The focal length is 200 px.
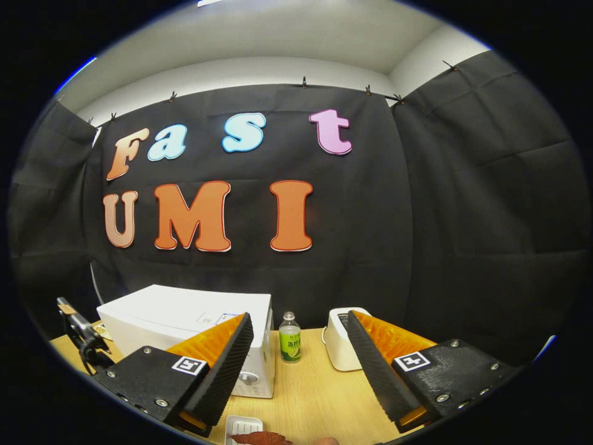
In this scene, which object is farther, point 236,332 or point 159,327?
point 159,327

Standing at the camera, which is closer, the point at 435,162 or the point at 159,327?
the point at 159,327

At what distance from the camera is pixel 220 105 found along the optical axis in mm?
741

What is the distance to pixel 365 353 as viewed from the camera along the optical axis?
0.088m

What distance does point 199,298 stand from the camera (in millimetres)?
438

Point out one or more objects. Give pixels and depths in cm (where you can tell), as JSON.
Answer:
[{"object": "small green-labelled bottle", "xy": [288, 337], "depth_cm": 43.1}, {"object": "food tray", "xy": [246, 426]}, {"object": "white box-shaped appliance", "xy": [341, 345], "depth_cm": 37.5}, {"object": "microwave", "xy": [177, 314], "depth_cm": 32.6}]

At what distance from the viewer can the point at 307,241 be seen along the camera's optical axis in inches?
28.58

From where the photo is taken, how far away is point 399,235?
760mm

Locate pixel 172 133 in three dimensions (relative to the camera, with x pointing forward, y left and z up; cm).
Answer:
(71.3, 58.6, 48.6)

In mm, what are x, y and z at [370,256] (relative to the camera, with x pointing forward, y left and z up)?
(744, -296, -152)

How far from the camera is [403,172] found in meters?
0.792

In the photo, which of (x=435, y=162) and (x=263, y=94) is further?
(x=263, y=94)

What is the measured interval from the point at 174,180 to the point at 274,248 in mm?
533

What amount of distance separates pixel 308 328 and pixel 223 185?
0.729 m

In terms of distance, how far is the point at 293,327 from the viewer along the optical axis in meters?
0.448

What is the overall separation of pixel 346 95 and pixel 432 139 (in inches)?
19.64

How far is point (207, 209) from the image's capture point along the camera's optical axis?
702 millimetres

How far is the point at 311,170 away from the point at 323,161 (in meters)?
0.072
